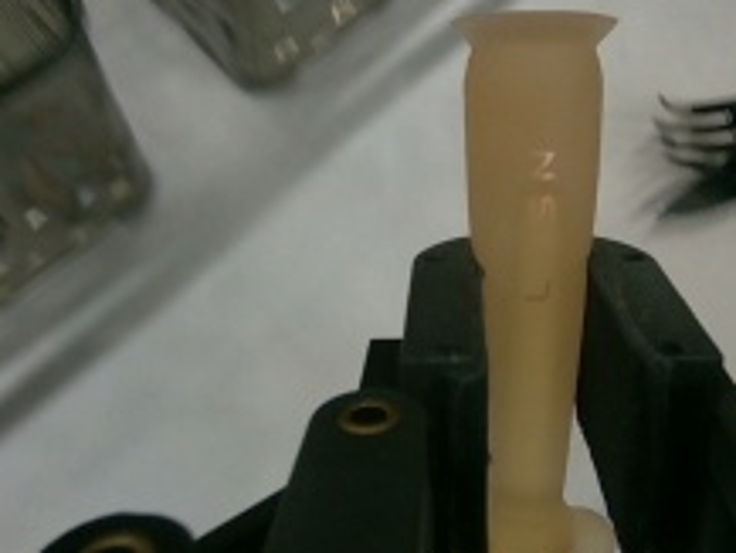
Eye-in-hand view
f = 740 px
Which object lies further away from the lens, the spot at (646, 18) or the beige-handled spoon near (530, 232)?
The spot at (646, 18)
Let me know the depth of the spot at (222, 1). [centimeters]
17.0 centimeters
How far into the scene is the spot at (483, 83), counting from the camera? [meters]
0.078 meters
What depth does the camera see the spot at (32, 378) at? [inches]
7.4 inches
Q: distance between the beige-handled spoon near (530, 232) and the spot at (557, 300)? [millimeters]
9 millimeters
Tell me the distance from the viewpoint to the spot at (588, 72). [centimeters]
7.9 centimeters
